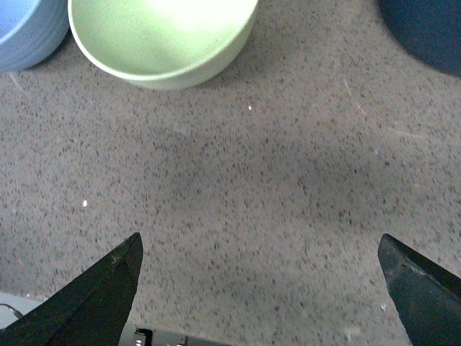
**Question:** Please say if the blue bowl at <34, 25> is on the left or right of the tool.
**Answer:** left

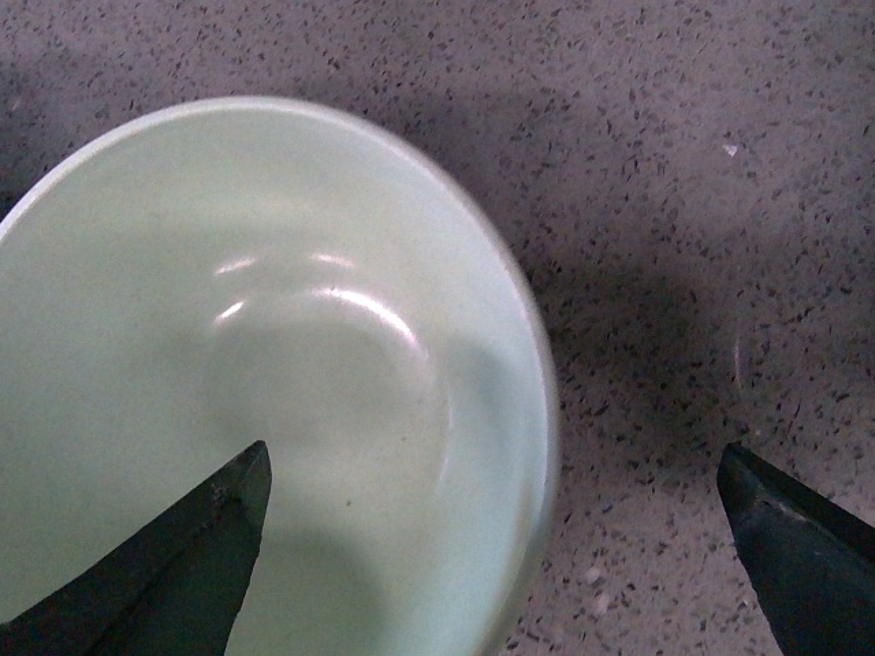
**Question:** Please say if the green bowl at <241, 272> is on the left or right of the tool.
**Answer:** left

